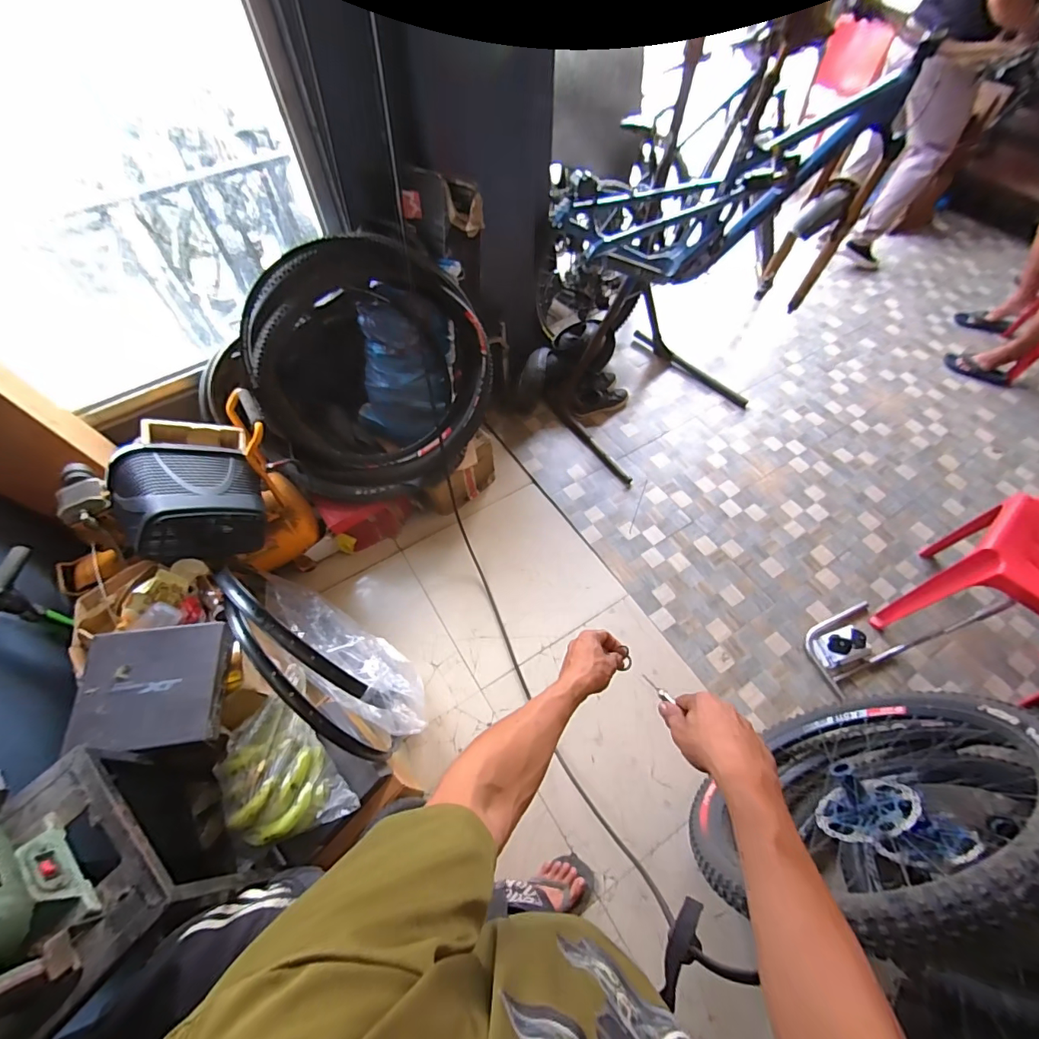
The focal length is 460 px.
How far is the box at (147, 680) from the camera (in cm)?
92.1
